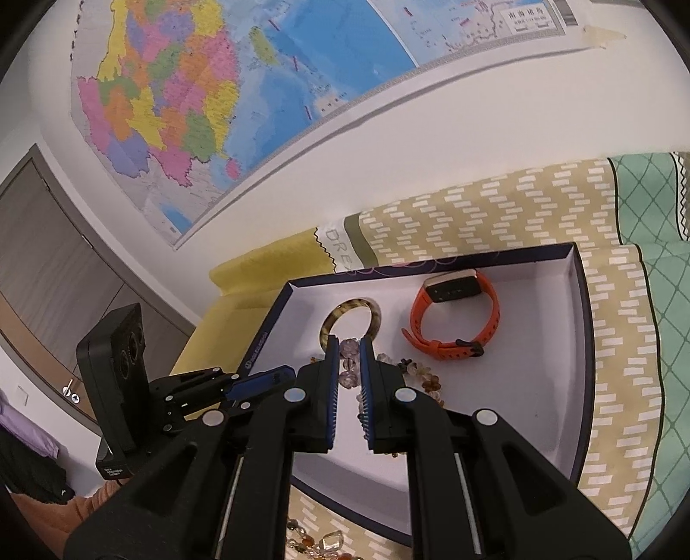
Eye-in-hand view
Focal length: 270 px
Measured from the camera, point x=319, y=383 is 0.088 m away.
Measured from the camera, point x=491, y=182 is 0.197 m away.
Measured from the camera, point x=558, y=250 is 0.132 m away.
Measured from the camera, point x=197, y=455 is 0.049 m away.
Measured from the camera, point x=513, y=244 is 0.215 m away.
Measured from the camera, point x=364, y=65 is 0.171 m away.
